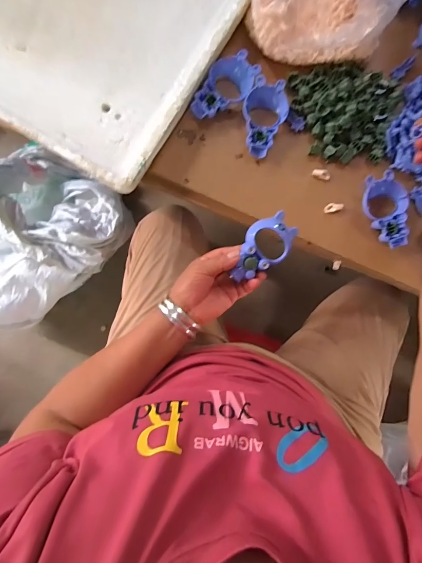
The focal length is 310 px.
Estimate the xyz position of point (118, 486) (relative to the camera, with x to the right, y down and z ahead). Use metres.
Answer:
(-0.062, 0.138, 0.211)

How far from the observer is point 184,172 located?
446 mm

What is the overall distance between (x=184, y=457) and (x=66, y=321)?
731mm

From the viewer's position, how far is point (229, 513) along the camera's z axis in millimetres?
203

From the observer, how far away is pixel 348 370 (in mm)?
468

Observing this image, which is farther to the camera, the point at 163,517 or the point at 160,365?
the point at 160,365

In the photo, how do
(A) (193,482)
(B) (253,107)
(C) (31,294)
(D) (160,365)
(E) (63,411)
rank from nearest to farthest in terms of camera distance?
1. (A) (193,482)
2. (E) (63,411)
3. (D) (160,365)
4. (B) (253,107)
5. (C) (31,294)

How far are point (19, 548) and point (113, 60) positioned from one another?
516 mm

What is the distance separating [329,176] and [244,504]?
1.360 feet

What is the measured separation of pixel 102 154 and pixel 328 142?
313 mm

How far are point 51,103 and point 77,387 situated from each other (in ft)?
1.192

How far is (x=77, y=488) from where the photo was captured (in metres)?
0.210

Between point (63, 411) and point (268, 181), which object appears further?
point (268, 181)

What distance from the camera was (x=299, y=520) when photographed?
20.2 cm

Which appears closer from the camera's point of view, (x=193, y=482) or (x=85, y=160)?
(x=193, y=482)

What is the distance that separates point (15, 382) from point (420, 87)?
105.6 cm

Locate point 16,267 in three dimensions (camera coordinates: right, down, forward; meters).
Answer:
(-0.432, -0.031, 0.698)

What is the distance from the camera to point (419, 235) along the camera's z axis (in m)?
0.455

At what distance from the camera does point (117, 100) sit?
1.399 ft

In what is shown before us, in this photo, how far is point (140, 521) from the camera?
0.187 m

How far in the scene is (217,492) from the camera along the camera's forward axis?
21.2 cm

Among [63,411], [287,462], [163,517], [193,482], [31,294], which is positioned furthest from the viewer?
[31,294]

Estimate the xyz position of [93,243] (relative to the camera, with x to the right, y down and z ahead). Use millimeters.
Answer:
(-240, -78, 638)
